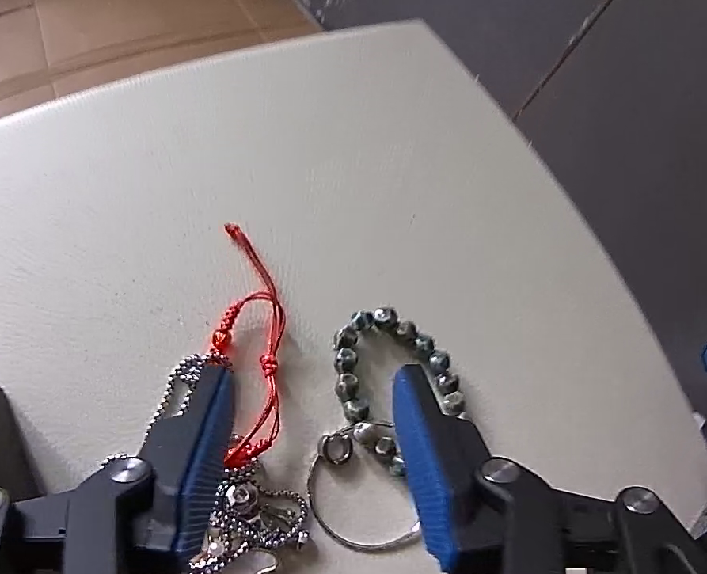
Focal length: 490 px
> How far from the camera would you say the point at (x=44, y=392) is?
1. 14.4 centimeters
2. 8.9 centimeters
1
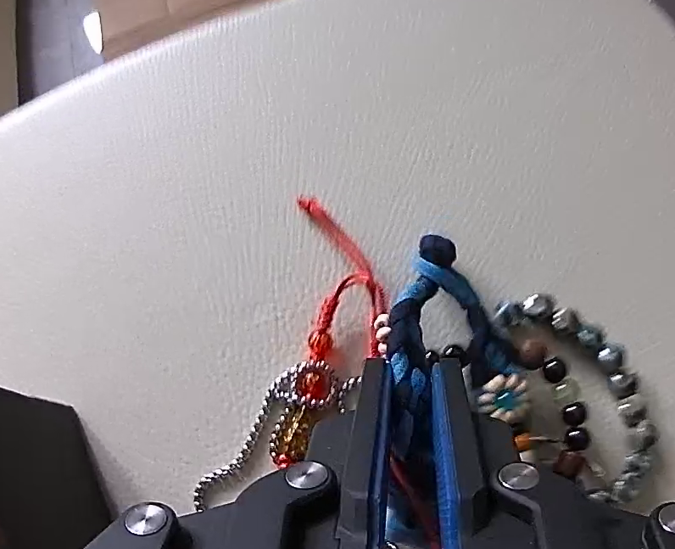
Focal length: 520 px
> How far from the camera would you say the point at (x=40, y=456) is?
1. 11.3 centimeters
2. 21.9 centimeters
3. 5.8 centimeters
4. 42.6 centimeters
1
